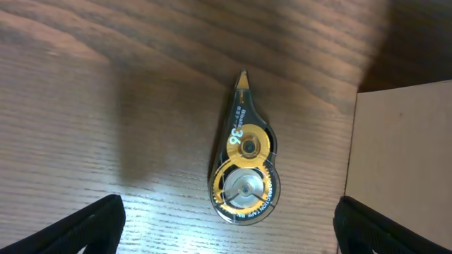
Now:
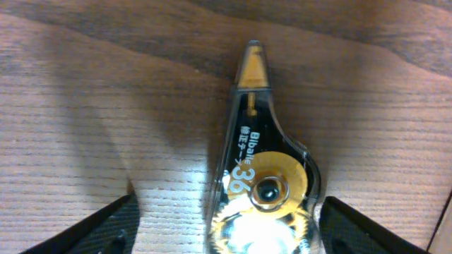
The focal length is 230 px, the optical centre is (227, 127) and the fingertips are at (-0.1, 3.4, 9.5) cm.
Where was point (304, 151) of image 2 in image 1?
[267, 125]
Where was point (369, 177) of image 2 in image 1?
[301, 158]
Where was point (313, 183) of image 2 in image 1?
[273, 144]
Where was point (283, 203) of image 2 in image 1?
[257, 155]
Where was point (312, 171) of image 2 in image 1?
[272, 137]
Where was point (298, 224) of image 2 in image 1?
[265, 170]
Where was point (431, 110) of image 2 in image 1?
[327, 121]
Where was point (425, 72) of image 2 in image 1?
[322, 101]
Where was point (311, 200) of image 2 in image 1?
[273, 154]
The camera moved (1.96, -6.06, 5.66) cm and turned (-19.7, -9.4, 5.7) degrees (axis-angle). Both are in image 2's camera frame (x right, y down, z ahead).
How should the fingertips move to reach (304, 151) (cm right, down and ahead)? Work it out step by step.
Match in image 1: (267, 125)
Lens distortion: small
Without the rotation = (267, 125) rotated by (19.7, 9.4, -5.7) degrees = (307, 34)
Disparity in y = 34 − 151 = -117 px
Pixels from centre = 34 − 127 = -93 px
Depth = (focal length × move down − pixels from centre × move ahead) / disparity = (230 × (-6.06) − (-93) × 5.66) / (-117) = (-1393.8 − (-526.38)) / (-117) = -867.42 / (-117) = 7.4 cm
Right of the camera = (x − centre x) × depth / focal length = (304 − 227) × 7.4 / 230 = 2.5 cm
Down from the camera = (y − centre y) × depth / focal length = (151 − 127) × 7.4 / 230 = 0.8 cm
Offset = (right, down, depth) − fingertips = (2.5, 0.8, 7.4) − (-0.1, 3.4, 9.5) = (2.6, -2.6, -2.1) cm
Between the fingers? no
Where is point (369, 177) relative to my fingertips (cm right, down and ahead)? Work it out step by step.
Match in image 1: (301, 158)
Lens distortion: small
Without the rotation = (301, 158) rotated by (19.7, 9.4, -5.7) degrees = (346, 67)
Disparity in y = 67 − 177 = -110 px
Pixels from centre = 67 − 127 = -60 px
Depth = (focal length × move down − pixels from centre × move ahead) / disparity = (230 × (-6.06) − (-60) × 5.66) / (-110) = (-1393.8 − (-339.6)) / (-110) = -1054.2 / (-110) = 9.6 cm
Right of the camera = (x − centre x) × depth / focal length = (369 − 227) × 9.6 / 230 = 5.9 cm
Down from the camera = (y − centre y) × depth / focal length = (177 − 127) × 9.6 / 230 = 2.1 cm
Offset = (right, down, depth) − fingertips = (5.9, 2.1, 9.6) − (-0.1, 3.4, 9.5) = (6.0, -1.3, 0.1) cm
Between the fingers? no
